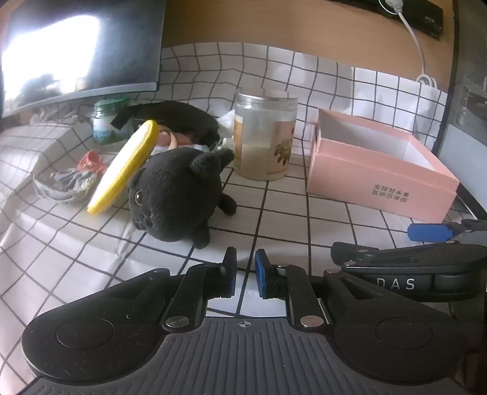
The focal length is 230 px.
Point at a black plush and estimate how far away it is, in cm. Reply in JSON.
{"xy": [175, 194], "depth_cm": 14.2}
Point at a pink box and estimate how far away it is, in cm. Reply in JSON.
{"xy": [364, 162], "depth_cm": 21.9}
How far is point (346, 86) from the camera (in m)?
0.381
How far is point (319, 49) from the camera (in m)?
0.361
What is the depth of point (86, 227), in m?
0.184
